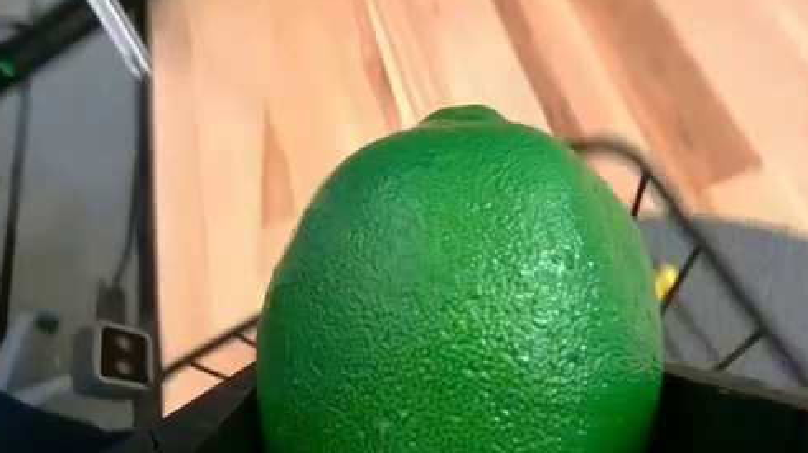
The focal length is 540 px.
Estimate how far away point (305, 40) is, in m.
0.444
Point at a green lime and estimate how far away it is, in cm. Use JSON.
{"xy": [462, 345], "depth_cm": 7.2}
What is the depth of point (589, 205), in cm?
7.8
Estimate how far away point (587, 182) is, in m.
0.081
